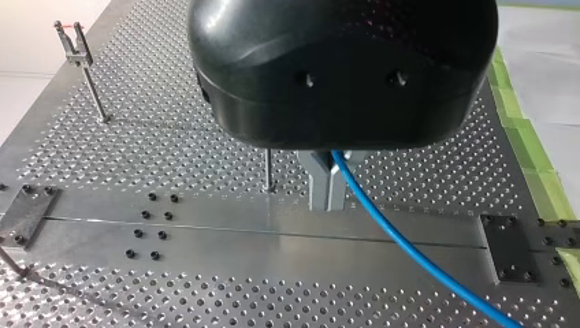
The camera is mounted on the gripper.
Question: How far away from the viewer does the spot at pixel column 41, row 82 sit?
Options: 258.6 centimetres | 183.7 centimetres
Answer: 183.7 centimetres

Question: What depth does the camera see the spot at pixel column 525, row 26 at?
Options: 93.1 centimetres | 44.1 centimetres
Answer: 93.1 centimetres

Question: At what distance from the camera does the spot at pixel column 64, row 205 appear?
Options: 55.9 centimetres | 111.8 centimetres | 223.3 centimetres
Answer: 55.9 centimetres

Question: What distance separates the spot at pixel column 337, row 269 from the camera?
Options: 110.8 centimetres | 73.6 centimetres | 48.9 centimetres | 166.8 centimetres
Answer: 48.9 centimetres

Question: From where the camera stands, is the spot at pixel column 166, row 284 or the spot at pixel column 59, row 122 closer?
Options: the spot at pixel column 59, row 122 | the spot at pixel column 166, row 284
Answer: the spot at pixel column 166, row 284

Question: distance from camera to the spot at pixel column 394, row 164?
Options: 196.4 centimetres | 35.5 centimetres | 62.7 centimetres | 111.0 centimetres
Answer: 62.7 centimetres

